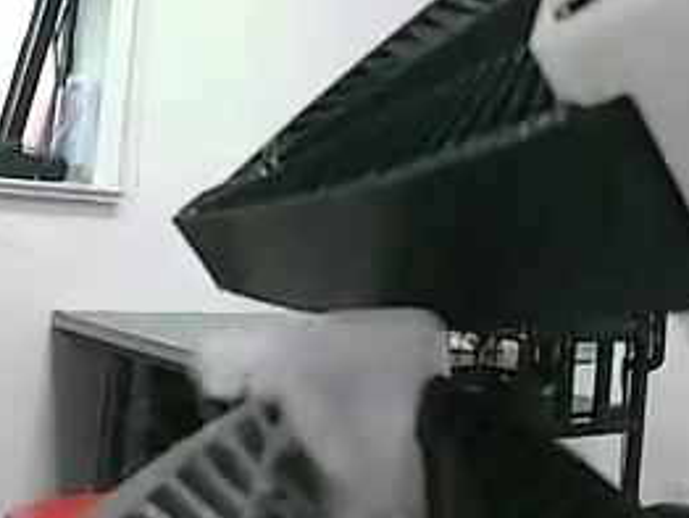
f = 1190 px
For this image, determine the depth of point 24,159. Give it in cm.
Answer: 221.0
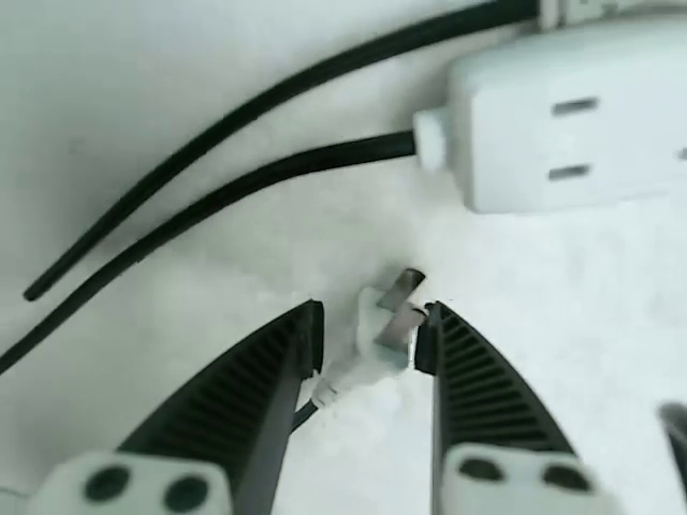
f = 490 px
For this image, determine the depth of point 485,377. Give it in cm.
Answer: 10.1
